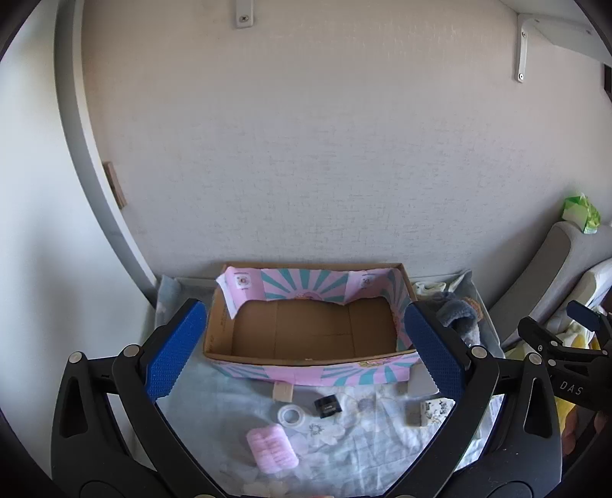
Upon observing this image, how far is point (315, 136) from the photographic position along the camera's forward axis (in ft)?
0.908

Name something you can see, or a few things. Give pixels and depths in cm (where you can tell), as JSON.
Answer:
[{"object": "open cardboard box", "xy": [310, 326], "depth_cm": 41.4}, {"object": "small black jar", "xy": [327, 407], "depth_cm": 27.9}, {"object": "tape roll", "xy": [290, 415], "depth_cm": 29.0}, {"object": "pink pack", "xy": [271, 446]}]

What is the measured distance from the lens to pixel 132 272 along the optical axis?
362 millimetres

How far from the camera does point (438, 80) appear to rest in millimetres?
221

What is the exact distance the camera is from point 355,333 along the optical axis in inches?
15.85

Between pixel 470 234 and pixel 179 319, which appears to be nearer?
pixel 179 319

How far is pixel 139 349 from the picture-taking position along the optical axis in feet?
0.206

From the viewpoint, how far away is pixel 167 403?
0.275 m

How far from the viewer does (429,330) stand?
0.080 meters

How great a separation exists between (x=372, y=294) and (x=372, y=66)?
0.396 meters

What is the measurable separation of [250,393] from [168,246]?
0.302 metres

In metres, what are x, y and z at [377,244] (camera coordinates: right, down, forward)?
(0.121, 0.023, 0.399)

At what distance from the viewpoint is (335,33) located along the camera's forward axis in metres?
0.192

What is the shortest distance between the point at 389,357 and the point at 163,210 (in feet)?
1.355

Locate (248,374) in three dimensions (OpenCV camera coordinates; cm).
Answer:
(-9.2, 21.9, 30.7)

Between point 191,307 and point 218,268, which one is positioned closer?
point 191,307

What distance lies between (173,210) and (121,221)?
0.335 ft

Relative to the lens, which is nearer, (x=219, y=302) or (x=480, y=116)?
(x=480, y=116)
